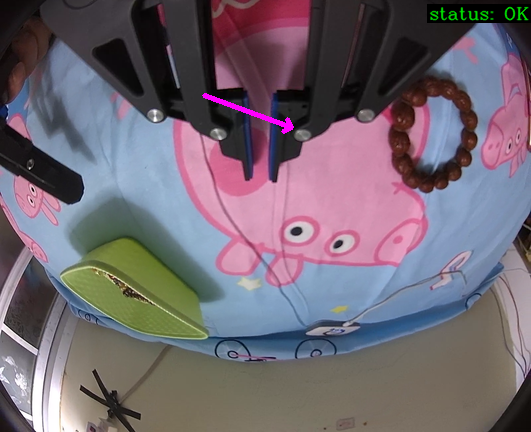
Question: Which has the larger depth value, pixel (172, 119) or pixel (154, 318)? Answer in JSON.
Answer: {"value": "pixel (154, 318)"}

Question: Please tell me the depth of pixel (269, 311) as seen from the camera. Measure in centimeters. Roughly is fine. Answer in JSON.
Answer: {"value_cm": 27}

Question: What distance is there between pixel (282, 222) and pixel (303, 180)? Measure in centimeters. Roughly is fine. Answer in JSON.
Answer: {"value_cm": 4}

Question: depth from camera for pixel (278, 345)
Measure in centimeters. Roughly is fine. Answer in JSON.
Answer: {"value_cm": 33}

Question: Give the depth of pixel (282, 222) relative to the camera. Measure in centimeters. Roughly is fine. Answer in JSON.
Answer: {"value_cm": 16}

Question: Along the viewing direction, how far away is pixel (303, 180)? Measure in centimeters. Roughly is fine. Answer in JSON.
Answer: {"value_cm": 13}

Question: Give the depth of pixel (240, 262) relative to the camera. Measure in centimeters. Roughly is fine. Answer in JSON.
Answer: {"value_cm": 19}

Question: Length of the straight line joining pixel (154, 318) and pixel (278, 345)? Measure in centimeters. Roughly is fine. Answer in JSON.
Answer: {"value_cm": 22}

